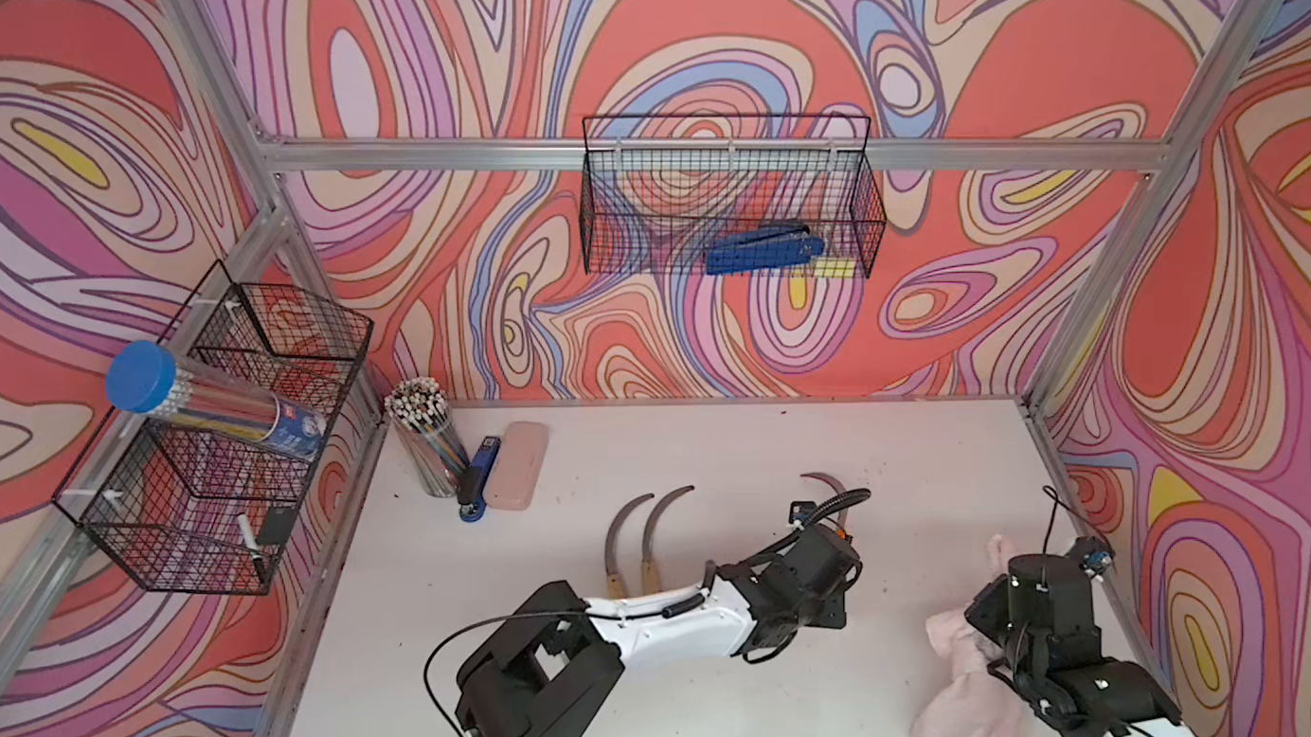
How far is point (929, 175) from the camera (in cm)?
96.7
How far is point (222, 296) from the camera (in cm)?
80.4
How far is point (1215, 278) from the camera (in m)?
0.852
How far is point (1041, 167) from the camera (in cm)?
95.7
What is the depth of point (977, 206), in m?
1.001
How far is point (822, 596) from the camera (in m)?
0.729
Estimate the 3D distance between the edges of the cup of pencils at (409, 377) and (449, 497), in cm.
20.1
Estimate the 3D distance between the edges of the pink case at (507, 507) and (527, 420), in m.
0.182
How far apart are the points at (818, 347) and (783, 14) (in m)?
0.510
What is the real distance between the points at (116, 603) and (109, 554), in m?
0.090
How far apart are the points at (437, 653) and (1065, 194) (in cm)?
101.4
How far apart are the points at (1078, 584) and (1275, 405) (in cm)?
39.6
